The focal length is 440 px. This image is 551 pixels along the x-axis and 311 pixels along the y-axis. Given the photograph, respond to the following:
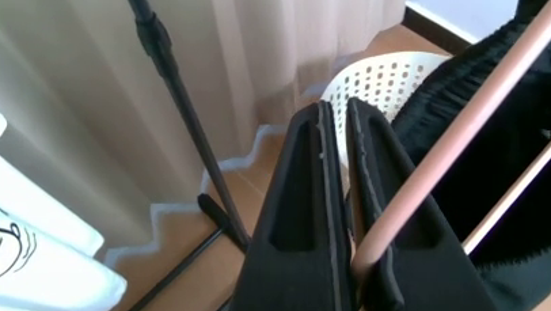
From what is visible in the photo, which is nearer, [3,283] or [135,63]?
[3,283]

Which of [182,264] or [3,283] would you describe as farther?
[182,264]

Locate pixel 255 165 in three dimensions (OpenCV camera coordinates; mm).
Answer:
(-58, 27, 1372)

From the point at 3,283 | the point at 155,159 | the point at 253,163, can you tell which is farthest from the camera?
the point at 253,163

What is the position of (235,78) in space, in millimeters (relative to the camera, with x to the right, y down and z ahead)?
(-98, -193, 1108)

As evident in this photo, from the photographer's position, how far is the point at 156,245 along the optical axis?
1256mm

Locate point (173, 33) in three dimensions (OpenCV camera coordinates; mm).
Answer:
(-198, -239, 874)

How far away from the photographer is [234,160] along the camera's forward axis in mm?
1353

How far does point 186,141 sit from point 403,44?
2.862 ft

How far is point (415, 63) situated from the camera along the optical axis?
1141 millimetres

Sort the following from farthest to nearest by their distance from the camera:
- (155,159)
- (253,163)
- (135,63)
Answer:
1. (253,163)
2. (155,159)
3. (135,63)

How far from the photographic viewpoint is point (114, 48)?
0.763m

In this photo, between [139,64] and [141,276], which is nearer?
[139,64]

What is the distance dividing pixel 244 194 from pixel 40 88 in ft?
2.180

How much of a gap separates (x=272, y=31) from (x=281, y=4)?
0.074 m

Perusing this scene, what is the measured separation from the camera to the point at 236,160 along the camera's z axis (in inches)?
53.71

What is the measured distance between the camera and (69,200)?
881mm

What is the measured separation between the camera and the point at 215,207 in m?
1.277

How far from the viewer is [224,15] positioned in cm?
93.5

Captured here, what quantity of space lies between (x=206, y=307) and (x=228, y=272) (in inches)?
3.96

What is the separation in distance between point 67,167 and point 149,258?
0.484m

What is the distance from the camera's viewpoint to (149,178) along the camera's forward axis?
1.127 m

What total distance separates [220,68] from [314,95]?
0.506 metres
